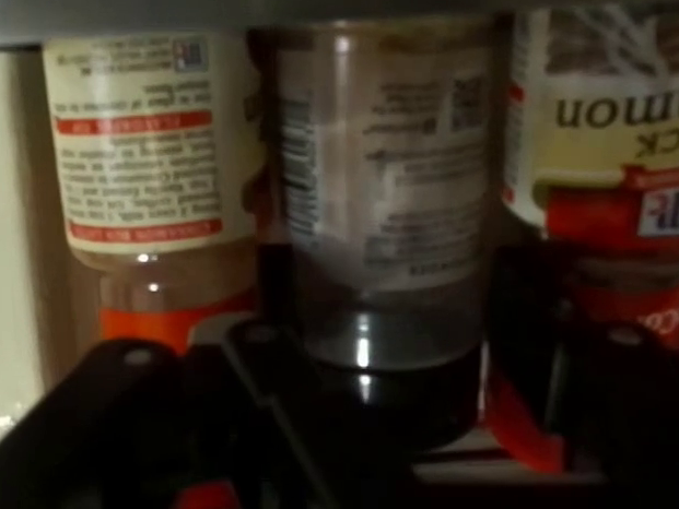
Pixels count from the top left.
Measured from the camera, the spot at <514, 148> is 6.2 in away.
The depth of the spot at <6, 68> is 6.3 in.
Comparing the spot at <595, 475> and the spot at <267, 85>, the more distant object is the spot at <267, 85>.
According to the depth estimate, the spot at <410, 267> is 6.2 in from the camera.
